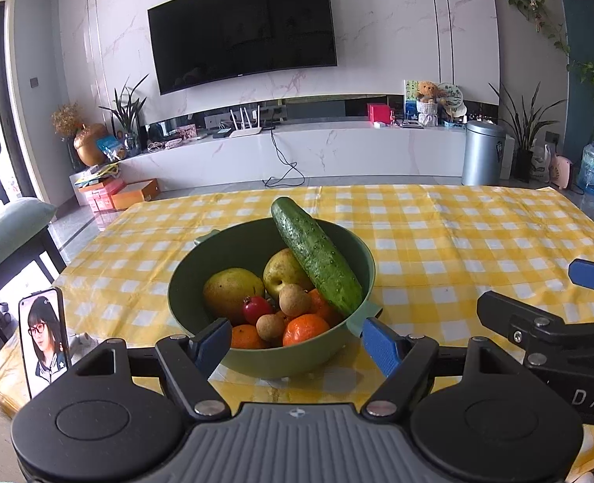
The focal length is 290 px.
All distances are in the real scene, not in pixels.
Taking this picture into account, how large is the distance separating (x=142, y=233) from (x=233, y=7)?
5.591 ft

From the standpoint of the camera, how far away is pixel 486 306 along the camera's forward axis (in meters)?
0.123

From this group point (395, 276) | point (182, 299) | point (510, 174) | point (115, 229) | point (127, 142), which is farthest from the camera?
point (127, 142)

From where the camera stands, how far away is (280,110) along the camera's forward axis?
6.155ft

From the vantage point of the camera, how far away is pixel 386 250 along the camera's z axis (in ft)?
1.370

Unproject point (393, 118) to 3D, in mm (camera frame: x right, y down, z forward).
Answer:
(613, -788, 1681)

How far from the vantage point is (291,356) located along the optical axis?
20.5 cm

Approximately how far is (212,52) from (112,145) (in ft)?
3.441

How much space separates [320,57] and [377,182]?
0.872 m

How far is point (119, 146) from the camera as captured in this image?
188.6 centimetres

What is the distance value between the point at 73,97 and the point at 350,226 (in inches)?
109.82

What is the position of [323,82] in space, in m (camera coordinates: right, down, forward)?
(0.172, -1.050, 1.726)

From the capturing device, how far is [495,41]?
134.1 cm

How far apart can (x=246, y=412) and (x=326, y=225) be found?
287 mm

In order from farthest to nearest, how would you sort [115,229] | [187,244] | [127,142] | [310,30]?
[127,142] > [310,30] > [115,229] > [187,244]

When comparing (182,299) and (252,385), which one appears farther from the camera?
(182,299)

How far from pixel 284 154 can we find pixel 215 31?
984 millimetres

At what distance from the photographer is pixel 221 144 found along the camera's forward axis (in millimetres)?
1761

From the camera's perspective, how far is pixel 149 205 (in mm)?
680

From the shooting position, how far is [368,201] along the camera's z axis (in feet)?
1.818

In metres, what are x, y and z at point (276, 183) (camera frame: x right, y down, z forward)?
(-0.126, -0.356, 1.789)

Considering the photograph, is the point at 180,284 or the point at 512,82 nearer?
the point at 180,284
